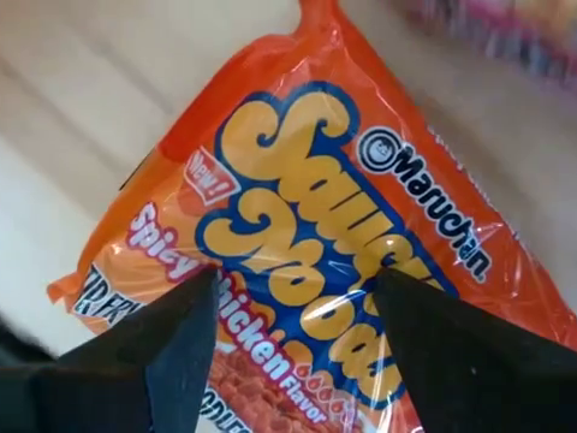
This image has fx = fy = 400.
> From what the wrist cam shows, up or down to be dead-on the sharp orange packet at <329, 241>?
Up
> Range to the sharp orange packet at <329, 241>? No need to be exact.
Approx. 10 cm
